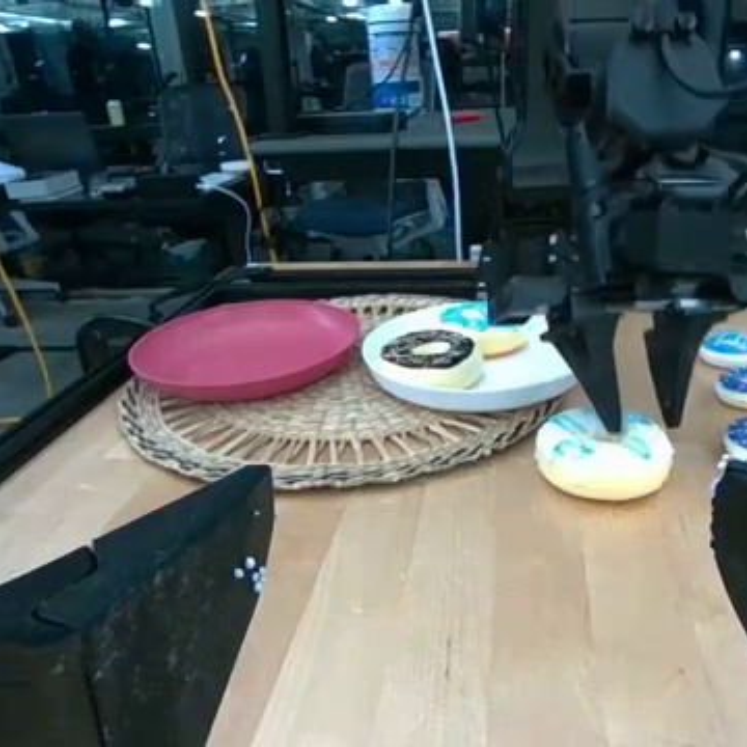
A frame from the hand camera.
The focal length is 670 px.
> In the camera image, which side of the dark chocolate donut @ (430, 351) is the gripper on: left or right?
right
> Seen in this image, does the gripper lie left or right of the white plate @ (513, 378)?
left
> Does the gripper undershoot the dark chocolate donut @ (430, 351) with its fingertips when it advances 200 mm in its pointing direction? (Y/N)
Y.
